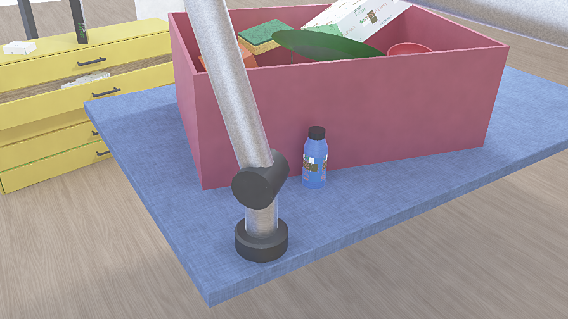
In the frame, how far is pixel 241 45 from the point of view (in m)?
1.02

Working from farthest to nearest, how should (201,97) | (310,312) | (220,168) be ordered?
(310,312), (220,168), (201,97)

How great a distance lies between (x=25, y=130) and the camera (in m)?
1.85

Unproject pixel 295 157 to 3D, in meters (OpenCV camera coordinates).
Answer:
(0.022, -0.003, 0.880)

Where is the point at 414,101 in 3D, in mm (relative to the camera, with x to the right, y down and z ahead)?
(248, -110, 898)

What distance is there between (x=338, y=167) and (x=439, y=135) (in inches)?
8.72

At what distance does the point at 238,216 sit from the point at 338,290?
0.81 m

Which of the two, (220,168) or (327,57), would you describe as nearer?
(220,168)

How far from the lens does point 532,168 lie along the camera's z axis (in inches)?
85.03

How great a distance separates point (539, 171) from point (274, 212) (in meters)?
1.87

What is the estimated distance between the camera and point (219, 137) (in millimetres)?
811

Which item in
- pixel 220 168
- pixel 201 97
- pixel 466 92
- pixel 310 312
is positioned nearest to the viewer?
pixel 201 97

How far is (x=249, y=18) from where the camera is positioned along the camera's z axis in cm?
112.2

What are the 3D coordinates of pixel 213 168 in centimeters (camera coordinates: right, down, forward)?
(-12.5, 1.6, 83.8)

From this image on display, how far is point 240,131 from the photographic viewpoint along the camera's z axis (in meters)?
0.61

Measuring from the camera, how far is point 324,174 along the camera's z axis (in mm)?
857

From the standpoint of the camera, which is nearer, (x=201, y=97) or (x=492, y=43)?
(x=201, y=97)

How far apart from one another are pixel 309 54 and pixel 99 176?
54.18 inches

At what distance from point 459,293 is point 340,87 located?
97.7 cm

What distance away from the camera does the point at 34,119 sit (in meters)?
1.77

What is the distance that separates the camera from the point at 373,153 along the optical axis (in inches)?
36.66

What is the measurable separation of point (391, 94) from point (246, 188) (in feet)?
1.24
